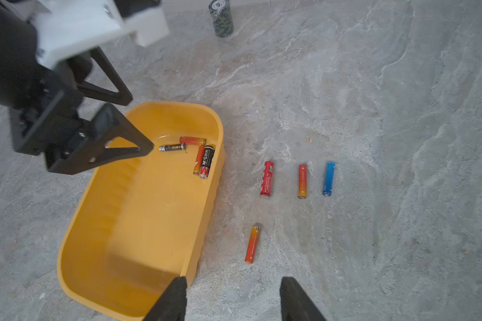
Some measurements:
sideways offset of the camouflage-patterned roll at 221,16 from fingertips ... 1.0 inches left
